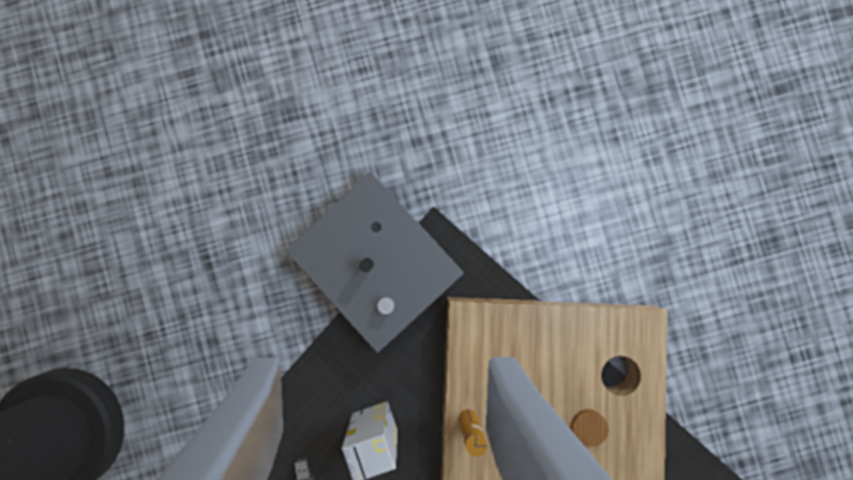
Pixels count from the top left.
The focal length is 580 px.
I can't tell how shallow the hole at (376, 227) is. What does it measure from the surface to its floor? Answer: About 0.006 meters
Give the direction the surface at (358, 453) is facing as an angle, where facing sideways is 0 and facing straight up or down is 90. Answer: About 89°
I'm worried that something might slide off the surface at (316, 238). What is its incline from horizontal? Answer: About 0°
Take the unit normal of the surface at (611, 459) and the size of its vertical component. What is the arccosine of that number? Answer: About 0°
